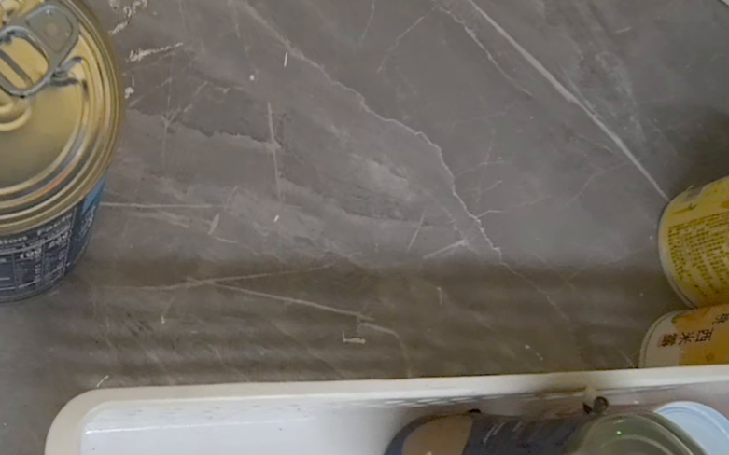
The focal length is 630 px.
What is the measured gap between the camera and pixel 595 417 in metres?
0.25

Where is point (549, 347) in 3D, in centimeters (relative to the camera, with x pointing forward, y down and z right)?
(38.8, 6.4, 9.4)

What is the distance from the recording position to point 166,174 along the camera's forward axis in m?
0.30

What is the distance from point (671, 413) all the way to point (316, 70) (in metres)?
0.23

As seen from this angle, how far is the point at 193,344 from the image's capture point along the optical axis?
287 millimetres

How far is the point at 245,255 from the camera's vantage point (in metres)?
0.31

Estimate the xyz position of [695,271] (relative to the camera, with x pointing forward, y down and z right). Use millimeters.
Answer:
(429, 28, 175)

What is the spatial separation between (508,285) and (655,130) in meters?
0.15

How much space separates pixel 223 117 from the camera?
1.075ft

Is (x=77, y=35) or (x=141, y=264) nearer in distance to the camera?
(x=77, y=35)

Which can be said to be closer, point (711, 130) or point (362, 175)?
point (362, 175)

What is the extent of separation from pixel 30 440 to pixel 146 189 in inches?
4.93

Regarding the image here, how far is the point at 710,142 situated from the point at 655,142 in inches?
1.73

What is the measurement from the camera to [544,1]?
1.502 ft

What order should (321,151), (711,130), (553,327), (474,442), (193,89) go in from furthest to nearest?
1. (711,130)
2. (553,327)
3. (321,151)
4. (193,89)
5. (474,442)

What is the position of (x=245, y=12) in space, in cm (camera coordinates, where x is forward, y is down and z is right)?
(35.1, -10.9, -6.7)

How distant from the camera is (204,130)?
321 millimetres

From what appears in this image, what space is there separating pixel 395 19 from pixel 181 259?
189 millimetres

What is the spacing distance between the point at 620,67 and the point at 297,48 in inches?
8.53

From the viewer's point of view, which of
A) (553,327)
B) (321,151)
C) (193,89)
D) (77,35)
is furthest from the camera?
(553,327)

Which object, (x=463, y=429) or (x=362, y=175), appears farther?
(x=362, y=175)

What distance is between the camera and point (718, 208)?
42.6 centimetres

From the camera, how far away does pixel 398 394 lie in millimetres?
239
